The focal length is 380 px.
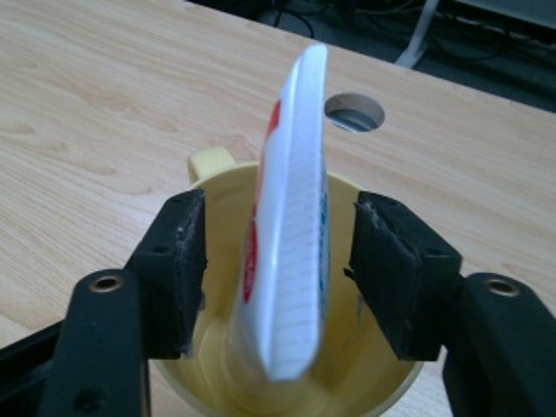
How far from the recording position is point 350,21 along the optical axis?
1.618 metres

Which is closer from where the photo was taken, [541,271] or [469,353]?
[469,353]

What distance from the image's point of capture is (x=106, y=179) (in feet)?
0.831

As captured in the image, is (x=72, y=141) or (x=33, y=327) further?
(x=72, y=141)

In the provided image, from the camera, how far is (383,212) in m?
0.091

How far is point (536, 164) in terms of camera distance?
0.292 m

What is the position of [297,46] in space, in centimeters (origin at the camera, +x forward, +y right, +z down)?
(36.9, 1.9, -15.8)

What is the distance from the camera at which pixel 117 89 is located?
1.029 feet

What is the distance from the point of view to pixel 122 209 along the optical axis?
240 mm

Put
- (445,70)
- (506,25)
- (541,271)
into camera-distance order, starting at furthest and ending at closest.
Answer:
1. (506,25)
2. (445,70)
3. (541,271)

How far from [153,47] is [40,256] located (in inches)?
9.10

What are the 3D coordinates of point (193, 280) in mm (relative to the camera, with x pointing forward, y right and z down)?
(85, -19, 16)

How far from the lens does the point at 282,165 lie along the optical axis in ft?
0.203

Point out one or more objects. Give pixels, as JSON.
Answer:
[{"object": "tube", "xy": [291, 226]}, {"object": "mug", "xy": [218, 164]}]

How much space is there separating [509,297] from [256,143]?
0.234 m

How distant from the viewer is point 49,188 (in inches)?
9.65

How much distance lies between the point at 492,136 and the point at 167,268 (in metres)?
0.309

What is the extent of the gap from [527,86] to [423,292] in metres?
1.697
